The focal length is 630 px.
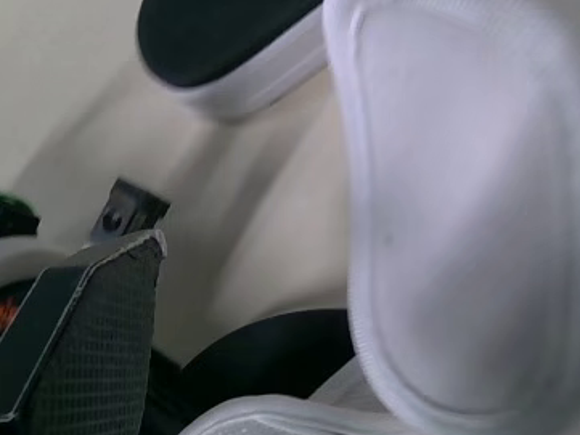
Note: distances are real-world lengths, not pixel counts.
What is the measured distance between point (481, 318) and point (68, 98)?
0.857 feet

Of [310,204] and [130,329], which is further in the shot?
[310,204]

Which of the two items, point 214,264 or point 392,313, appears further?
point 214,264

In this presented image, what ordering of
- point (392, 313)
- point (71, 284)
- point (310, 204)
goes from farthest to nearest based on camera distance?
point (310, 204) → point (392, 313) → point (71, 284)

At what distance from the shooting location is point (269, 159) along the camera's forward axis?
0.716 ft

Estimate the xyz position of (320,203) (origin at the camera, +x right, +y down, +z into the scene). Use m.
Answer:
(0.010, -0.005, 0.199)

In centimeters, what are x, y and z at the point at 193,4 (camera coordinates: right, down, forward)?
(-3.6, -8.1, 23.6)

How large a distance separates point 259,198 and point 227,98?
0.124ft

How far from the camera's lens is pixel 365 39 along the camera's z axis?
10.9 cm

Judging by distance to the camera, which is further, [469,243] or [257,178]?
[257,178]

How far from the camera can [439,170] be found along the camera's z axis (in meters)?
0.098

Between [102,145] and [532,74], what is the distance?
227 mm

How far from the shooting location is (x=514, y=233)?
85 mm

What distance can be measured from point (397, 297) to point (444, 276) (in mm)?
11

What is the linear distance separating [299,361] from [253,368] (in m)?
0.014

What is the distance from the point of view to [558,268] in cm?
8.2

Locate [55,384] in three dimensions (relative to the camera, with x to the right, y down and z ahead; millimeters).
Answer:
(-24, 17, 68)

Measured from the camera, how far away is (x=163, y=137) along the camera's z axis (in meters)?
0.254

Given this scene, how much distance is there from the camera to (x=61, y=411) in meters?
0.069

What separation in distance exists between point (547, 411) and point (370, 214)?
1.69 inches

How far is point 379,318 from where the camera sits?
0.108 metres

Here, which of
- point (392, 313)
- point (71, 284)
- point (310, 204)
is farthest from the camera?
point (310, 204)

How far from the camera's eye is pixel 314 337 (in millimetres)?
174
